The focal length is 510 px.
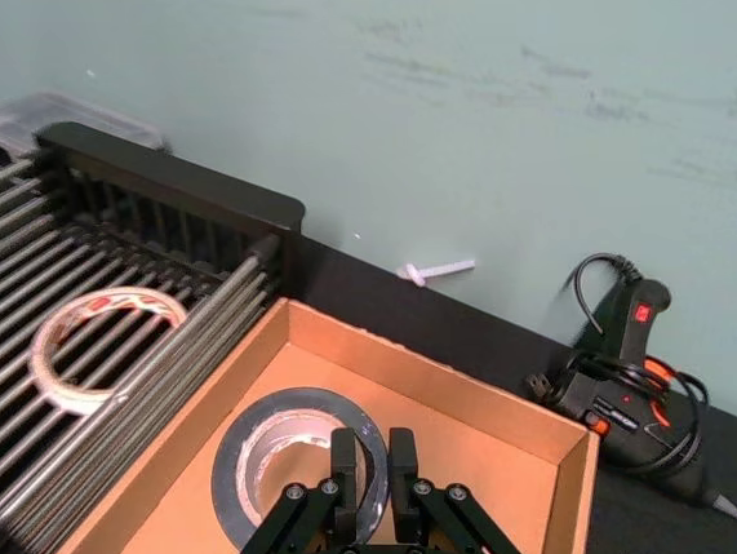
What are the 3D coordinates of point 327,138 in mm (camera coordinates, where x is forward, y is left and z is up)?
(385, 31, 104)

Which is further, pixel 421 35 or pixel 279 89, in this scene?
pixel 279 89

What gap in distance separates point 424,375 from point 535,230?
0.13 metres

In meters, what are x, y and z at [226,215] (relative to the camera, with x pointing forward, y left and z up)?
(0.318, 0.089, 0.039)

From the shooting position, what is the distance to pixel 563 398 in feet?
0.95

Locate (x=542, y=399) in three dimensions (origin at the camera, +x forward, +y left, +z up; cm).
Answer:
(31.1, -10.6, -7.5)

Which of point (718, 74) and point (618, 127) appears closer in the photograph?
point (718, 74)

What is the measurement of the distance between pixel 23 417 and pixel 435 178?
29.5cm

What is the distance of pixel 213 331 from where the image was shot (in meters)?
0.27

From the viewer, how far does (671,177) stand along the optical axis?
28.9cm

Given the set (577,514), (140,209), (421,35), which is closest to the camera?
(577,514)

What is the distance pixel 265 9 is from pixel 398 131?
0.403 feet

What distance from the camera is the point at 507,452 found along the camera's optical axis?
0.999ft

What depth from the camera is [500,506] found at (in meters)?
0.28

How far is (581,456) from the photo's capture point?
10.58 inches

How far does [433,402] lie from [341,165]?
191mm

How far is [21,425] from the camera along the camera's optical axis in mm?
280

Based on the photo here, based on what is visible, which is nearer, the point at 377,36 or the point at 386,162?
the point at 377,36

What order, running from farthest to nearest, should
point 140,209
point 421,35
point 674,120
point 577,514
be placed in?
point 140,209 → point 421,35 → point 674,120 → point 577,514

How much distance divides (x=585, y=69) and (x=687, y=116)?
5.8 cm

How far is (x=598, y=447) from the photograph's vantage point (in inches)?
11.49

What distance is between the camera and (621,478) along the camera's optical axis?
0.984 ft

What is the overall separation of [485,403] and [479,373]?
0.05 meters
